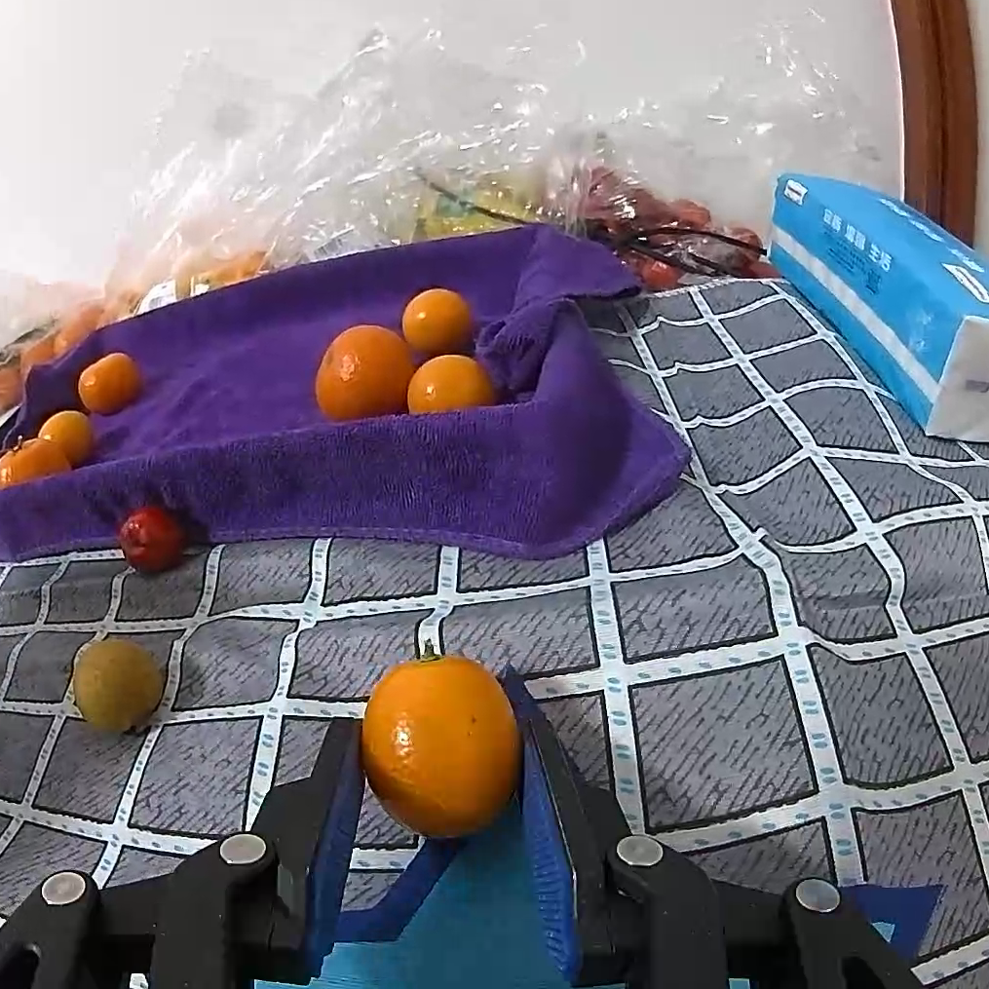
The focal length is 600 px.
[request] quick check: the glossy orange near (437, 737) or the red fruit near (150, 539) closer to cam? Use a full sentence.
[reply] Of the red fruit near (150, 539) and the glossy orange near (437, 737), the one nearer the lens is the glossy orange.
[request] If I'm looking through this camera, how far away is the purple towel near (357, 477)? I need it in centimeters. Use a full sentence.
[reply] The purple towel near (357, 477) is at a depth of 18.0 cm.
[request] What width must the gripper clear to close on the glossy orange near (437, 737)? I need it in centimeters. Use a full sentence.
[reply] The span of the glossy orange near (437, 737) from edge to edge is 2.9 cm.
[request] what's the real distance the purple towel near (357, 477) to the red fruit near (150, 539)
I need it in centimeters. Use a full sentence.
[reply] The segment joining the purple towel near (357, 477) and the red fruit near (150, 539) has a length of 8.0 cm.
